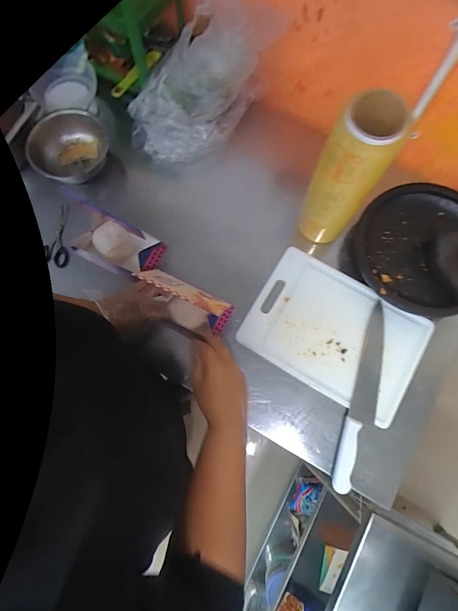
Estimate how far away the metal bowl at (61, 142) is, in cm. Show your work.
Edge pixels: (24, 147), (109, 147)
Actual span ≈ 18.6 cm
Span in the image = 109 - 24 = 85 px
Focal length ≈ 330 px
Depth = focal length * actual span / span in the image = 330 * 18.6 / 85 = 72.2 cm
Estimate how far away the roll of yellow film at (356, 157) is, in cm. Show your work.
Edge pixels: (398, 94), (300, 231)
Actual span ≈ 30.8 cm
Span in the image = sqrt((398 - 300)^2 + (231 - 94)^2) = 168 px
Depth = focal length * actual span / span in the image = 330 * 30.8 / 168 = 60.5 cm
